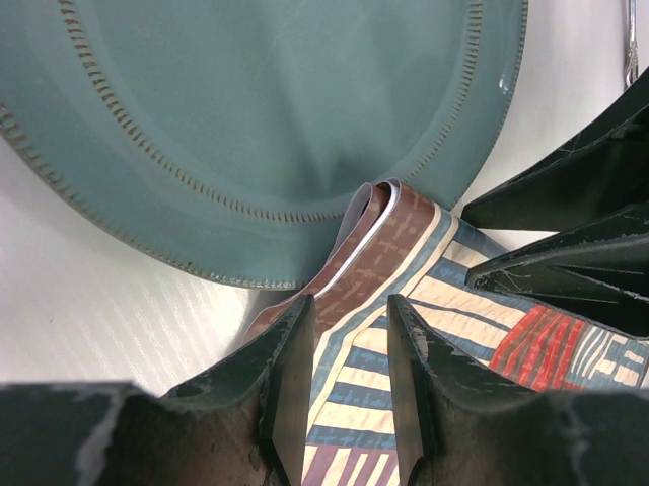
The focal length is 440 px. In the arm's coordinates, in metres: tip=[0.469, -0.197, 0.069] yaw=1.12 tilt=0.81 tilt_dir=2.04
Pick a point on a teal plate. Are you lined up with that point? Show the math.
Teal plate: at (207, 115)
Where the gripper would land if lowered vertically: (300, 269)
Gap right in the picture ≈ -0.030 m
Gap up in the picture ≈ 0.061 m
Picture right, in the arm's axes = (cos(yaw), sin(yaw)) = (cos(1.12), sin(1.12)) = (0.436, 0.900)
Picture up, in the arm's axes = (-sin(yaw), cos(yaw)) = (-0.900, 0.436)
Move = gap right * picture right + gap up * picture up = -0.030 * (0.436, 0.900) + 0.061 * (-0.900, 0.436) = (-0.068, 0.000) m
Goal = tip + move = (0.469, -0.197) + (-0.068, 0.000) = (0.401, -0.197) m
Distance to move = sqrt((-0.068)^2 + 0.000^2) = 0.068 m
Lined up (within 0.02 m)? 0.068 >= 0.02, so no
